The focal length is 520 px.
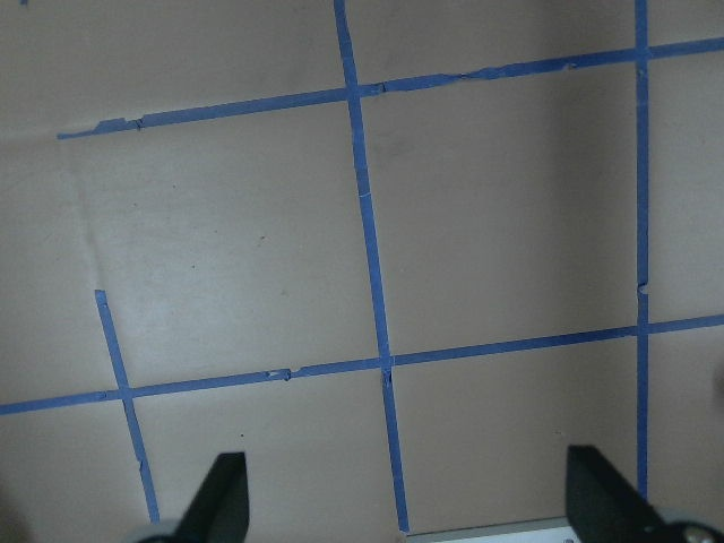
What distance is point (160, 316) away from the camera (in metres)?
0.476

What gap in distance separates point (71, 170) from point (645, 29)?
49.0 cm

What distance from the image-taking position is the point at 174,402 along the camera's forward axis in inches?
19.58

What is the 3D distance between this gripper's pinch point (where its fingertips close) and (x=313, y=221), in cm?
32.0

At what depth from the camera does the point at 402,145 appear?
443mm

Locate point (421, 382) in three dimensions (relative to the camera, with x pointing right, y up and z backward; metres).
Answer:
(0.050, -0.109, -0.496)

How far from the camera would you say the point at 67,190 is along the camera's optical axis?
1.470ft

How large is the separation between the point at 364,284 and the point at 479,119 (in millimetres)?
173

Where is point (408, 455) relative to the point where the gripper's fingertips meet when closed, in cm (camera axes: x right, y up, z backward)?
(2.9, -12.4, -35.5)

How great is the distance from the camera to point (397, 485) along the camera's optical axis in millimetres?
523

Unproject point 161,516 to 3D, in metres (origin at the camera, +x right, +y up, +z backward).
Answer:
(-0.210, -0.252, -0.528)

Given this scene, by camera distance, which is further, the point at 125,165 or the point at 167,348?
the point at 167,348

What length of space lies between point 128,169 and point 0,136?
0.355 feet

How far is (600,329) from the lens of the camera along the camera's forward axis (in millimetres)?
485

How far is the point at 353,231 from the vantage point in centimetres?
46.0

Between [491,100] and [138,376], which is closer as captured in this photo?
[491,100]

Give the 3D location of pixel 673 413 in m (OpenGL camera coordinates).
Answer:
(0.296, -0.142, -0.507)

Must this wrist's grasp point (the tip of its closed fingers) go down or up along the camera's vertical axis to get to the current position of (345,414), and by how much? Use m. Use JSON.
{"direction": "down", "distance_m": 0.081}

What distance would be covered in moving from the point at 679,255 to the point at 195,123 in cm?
43.9

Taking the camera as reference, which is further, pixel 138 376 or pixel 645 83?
pixel 138 376

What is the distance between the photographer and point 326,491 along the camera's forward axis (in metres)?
0.523

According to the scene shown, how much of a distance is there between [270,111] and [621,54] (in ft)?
0.958

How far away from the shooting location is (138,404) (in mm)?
498

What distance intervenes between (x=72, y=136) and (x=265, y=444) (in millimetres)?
326

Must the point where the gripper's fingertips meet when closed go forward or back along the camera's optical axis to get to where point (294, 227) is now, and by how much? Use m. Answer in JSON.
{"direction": "forward", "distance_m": 0.299}
